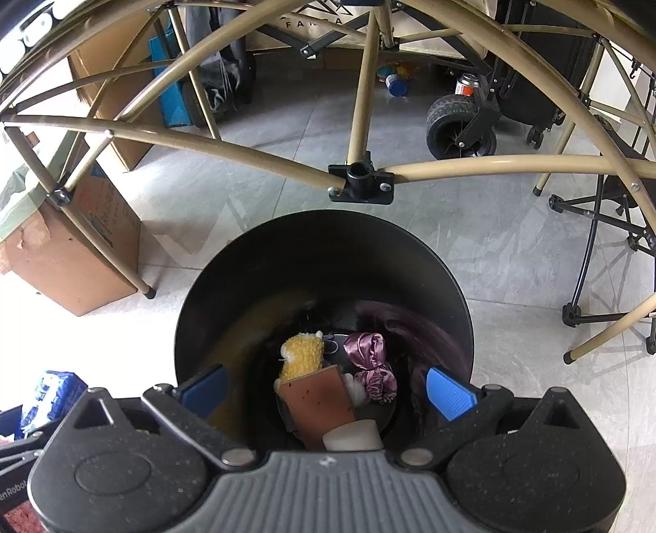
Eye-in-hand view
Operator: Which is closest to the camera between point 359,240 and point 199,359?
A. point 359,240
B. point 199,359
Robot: B. point 199,359
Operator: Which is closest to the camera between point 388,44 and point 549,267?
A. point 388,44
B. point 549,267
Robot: A. point 388,44
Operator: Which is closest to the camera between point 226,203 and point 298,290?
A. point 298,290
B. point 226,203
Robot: A. point 298,290
